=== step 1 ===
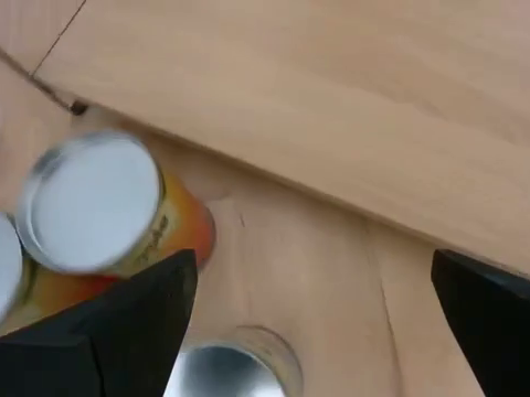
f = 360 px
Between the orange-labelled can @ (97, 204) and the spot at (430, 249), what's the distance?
Approximately 0.198m.
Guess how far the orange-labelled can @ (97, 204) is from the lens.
Approximately 0.161m.
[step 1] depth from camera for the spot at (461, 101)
Approximately 0.216m.
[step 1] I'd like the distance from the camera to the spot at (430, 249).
Approximately 0.229m.
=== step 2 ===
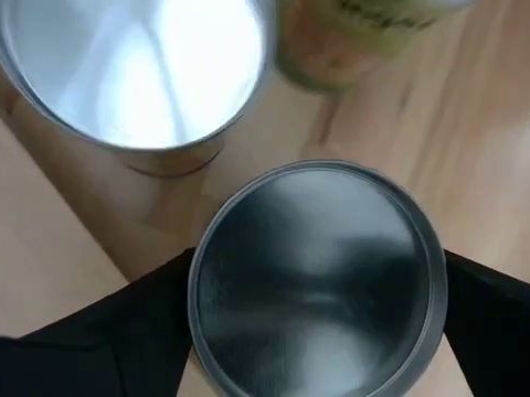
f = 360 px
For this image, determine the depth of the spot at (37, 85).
Approximately 0.091m.
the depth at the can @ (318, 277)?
Approximately 0.091m.
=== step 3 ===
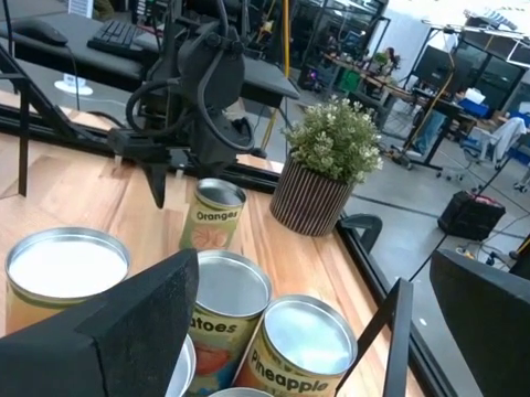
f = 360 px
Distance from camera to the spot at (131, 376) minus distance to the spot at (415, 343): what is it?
Approximately -0.394m.
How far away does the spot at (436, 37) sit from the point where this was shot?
Approximately 4.357m.
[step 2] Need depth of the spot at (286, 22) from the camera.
Approximately 0.164m.
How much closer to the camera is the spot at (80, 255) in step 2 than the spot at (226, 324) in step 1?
0.091m.
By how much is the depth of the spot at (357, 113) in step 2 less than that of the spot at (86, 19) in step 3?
1.026m.
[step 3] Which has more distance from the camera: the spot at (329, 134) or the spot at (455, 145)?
The spot at (455, 145).
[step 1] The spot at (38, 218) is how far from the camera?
Approximately 0.162m.
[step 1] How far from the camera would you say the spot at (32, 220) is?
Approximately 0.162m.
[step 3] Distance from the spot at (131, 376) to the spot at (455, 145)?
Approximately 5.157m.
